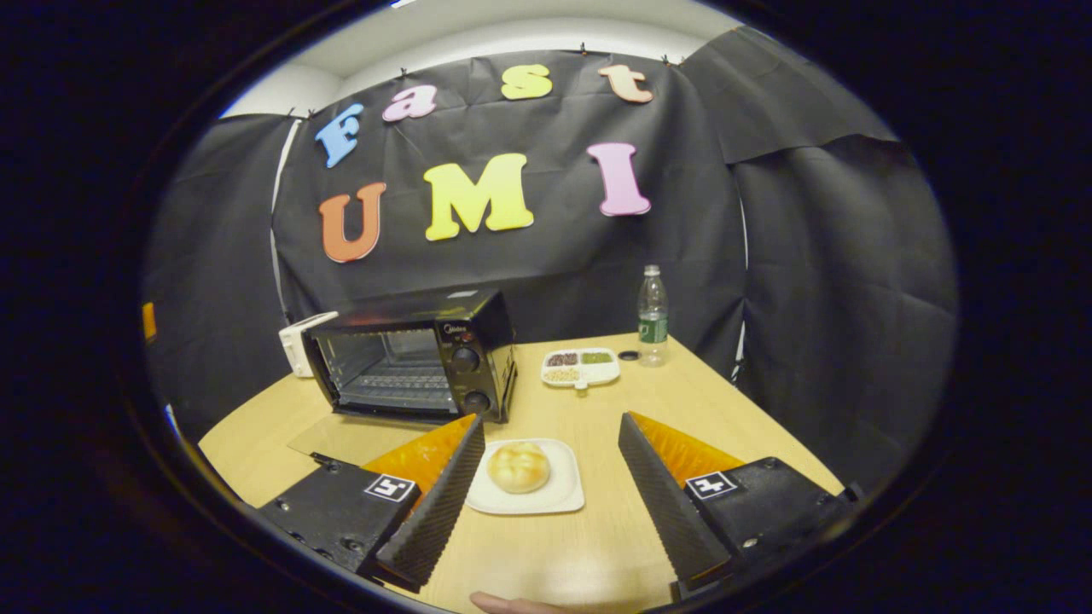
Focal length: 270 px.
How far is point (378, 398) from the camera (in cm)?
41.9
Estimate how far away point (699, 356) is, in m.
0.887
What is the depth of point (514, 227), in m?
0.806
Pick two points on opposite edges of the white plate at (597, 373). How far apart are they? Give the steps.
Actual size ≈ 16.2 cm
Edge pixels: (541, 371), (617, 363)
Size in the image = √((617 − 541)² + (371 − 363)²) = 76 px
